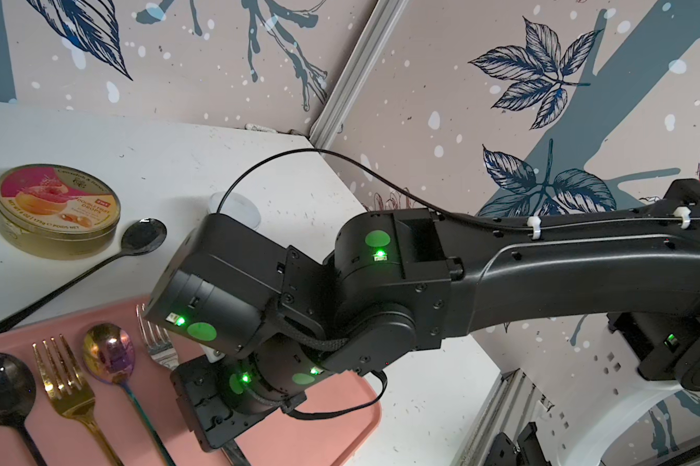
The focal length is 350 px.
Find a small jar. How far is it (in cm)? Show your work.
Location: (56, 206)
Endpoints: (57, 165), (57, 258)
Size in pixels = 258 - 165 = 93 px
True size ≈ 10.1 cm
Depth = focal length · true size / size in pixels = 350 · 10.1 / 93 = 38.0 cm
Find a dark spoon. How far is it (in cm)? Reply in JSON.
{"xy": [143, 237], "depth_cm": 42.3}
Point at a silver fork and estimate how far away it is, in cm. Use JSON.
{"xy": [157, 341], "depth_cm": 36.3}
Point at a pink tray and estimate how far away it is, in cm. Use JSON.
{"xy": [296, 452], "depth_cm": 38.8}
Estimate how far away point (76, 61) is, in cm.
49.0
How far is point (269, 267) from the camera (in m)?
0.20
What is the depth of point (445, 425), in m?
0.55
